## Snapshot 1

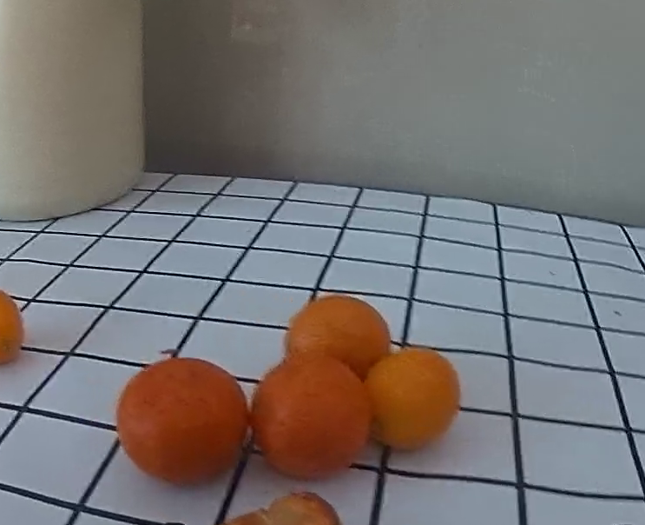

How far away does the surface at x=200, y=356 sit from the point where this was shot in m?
0.270m.
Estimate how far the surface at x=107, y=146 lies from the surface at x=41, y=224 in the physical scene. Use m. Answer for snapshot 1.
0.066m.
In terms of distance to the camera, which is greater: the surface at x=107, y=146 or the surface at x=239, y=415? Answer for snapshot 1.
The surface at x=107, y=146.
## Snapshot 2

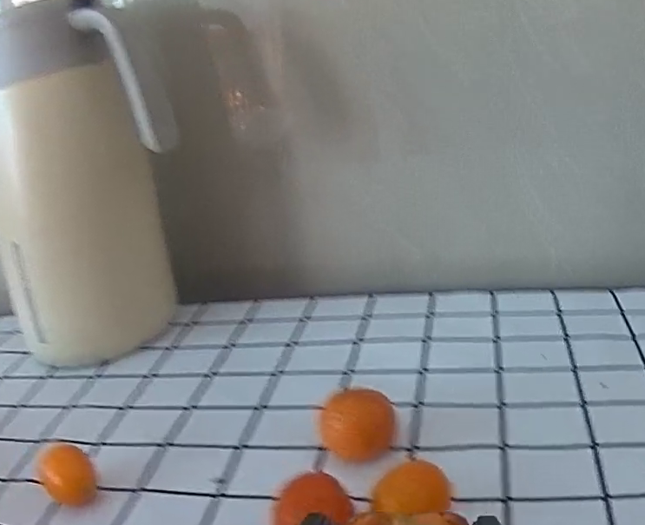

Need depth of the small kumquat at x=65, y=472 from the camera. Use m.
0.304m.
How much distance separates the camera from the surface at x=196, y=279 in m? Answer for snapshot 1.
0.334m.
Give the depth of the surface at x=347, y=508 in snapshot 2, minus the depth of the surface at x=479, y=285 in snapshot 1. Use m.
-0.093m.
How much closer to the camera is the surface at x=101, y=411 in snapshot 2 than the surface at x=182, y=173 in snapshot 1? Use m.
0.119m.
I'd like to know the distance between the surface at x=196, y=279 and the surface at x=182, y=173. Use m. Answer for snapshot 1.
0.212m.
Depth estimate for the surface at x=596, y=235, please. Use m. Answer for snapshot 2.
0.494m.
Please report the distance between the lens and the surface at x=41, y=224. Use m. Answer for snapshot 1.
0.401m.
